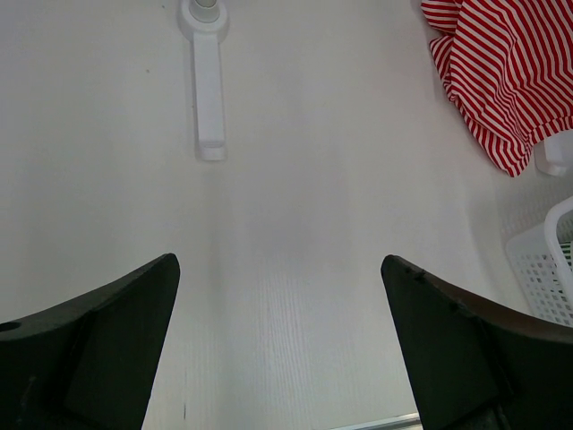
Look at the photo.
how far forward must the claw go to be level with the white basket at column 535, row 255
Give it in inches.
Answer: 6.2 in
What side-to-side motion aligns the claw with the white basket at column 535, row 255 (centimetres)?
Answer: right by 30.1 cm
